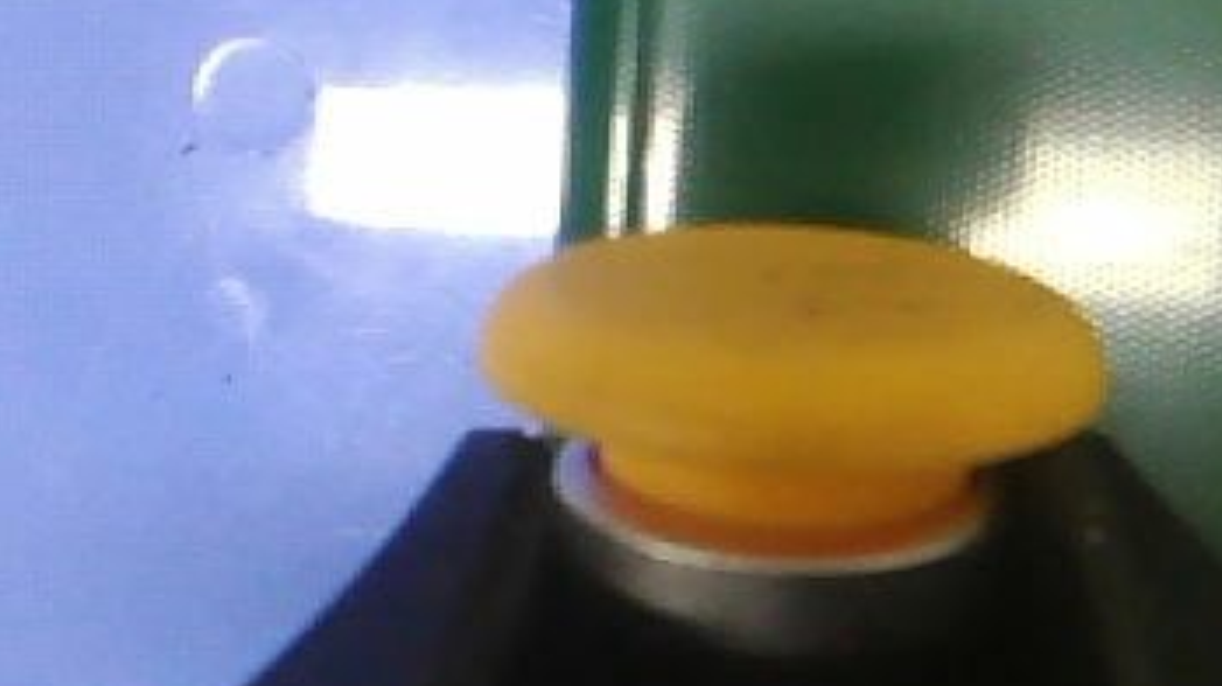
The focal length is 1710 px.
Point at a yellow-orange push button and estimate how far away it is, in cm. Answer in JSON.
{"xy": [786, 390], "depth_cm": 10.7}
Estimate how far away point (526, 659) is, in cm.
10.8
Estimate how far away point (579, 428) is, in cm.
11.2
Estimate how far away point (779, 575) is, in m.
0.104
